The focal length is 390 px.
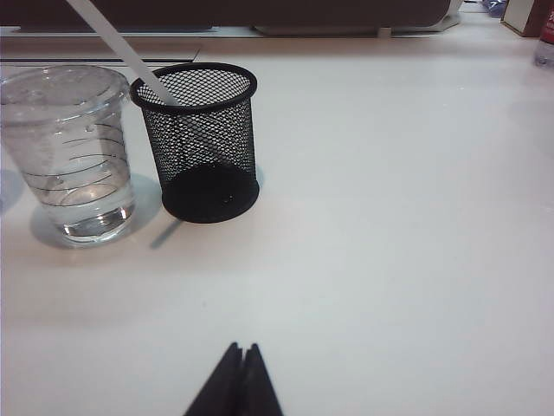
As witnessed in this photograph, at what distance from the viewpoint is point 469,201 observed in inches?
13.44

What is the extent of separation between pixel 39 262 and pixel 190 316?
0.13 m

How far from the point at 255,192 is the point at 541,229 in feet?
0.76

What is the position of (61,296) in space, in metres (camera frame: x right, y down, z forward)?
(-0.144, 0.059, 0.260)

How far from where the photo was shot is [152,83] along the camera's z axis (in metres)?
0.26

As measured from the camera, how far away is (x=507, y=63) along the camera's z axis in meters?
0.61

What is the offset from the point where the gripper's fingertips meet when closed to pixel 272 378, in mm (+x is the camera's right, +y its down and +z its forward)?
(4, 57, 122)

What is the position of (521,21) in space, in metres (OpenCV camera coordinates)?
(0.444, -0.344, 0.730)

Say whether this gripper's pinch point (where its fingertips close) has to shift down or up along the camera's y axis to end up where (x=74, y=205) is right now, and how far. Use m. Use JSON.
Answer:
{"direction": "up", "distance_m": 0.038}

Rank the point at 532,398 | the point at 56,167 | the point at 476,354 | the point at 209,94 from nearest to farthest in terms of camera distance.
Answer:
the point at 532,398, the point at 476,354, the point at 56,167, the point at 209,94

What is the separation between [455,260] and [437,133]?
19.6 centimetres

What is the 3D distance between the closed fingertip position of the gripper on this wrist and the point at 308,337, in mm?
149

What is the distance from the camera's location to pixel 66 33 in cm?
73.0

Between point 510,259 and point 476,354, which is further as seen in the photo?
point 510,259

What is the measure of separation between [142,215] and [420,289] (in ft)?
0.73

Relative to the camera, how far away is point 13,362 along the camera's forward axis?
0.22m

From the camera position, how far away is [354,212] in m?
0.33

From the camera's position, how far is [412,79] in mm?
560

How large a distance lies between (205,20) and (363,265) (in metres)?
0.60

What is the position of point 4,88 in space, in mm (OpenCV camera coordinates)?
(-182, -78, 259)

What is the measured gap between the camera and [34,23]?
2.353 feet

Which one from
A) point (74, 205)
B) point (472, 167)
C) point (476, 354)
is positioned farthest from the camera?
point (472, 167)

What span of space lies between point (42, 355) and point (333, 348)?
16.8 centimetres

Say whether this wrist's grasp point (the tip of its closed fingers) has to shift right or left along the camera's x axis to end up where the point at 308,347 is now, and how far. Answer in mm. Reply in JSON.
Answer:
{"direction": "right", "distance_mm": 25}

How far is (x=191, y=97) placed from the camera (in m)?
0.31

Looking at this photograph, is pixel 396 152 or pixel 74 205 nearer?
pixel 74 205

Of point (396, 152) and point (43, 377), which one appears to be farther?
point (396, 152)
